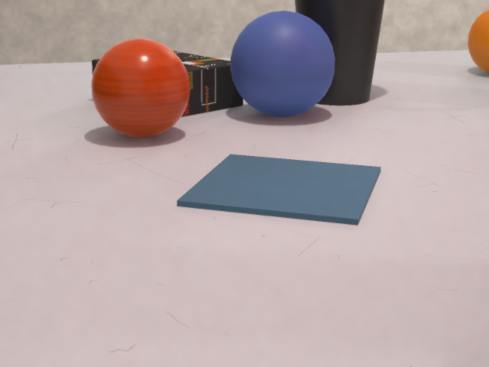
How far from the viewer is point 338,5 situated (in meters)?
0.521

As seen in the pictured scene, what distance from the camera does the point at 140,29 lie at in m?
3.107

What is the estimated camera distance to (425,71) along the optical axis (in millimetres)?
689

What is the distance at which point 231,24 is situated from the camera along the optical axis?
3.136 metres

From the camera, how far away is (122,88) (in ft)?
1.398

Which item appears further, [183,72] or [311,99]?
[311,99]

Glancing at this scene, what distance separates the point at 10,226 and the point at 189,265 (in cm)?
8.5

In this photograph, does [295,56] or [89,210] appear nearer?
[89,210]

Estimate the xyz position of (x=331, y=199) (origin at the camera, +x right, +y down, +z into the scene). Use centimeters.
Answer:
(3.9, 0.7, 34.7)

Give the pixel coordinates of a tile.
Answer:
(285, 189)

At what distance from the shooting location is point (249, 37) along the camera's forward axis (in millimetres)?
484

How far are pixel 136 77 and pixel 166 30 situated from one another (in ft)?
9.058

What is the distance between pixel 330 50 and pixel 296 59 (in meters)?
0.030

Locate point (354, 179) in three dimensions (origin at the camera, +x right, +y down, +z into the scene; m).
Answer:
(0.053, -0.002, 0.375)

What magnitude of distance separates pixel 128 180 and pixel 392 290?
0.530ft

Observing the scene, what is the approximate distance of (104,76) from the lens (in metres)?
0.432

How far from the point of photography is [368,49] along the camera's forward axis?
0.540 metres

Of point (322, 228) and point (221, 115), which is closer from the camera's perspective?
point (322, 228)
